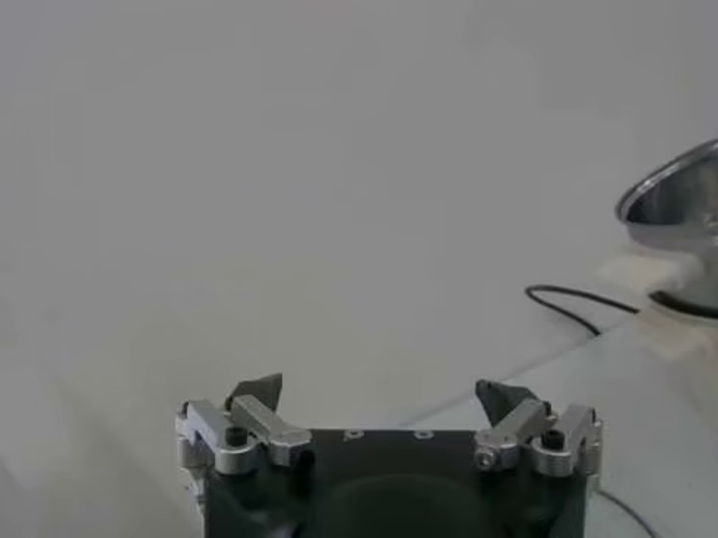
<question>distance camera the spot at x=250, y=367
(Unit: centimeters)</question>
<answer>approximately 63.6 cm</answer>
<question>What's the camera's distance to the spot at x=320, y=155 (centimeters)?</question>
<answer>approximately 60.7 cm</answer>
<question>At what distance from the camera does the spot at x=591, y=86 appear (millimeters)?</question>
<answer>approximately 625 mm</answer>
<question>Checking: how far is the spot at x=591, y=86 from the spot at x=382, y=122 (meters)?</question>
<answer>approximately 0.275 m</answer>
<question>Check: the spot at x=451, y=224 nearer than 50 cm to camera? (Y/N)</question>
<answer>N</answer>
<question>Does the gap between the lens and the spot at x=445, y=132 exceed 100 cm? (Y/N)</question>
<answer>N</answer>
